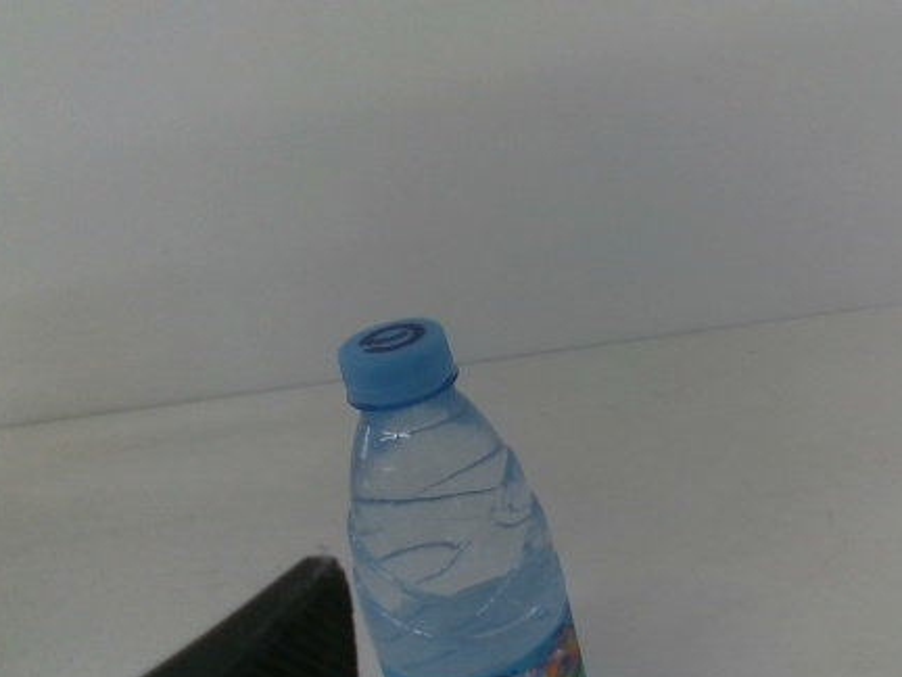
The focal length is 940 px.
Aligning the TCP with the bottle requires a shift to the left.
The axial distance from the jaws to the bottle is 14.2 centimetres.
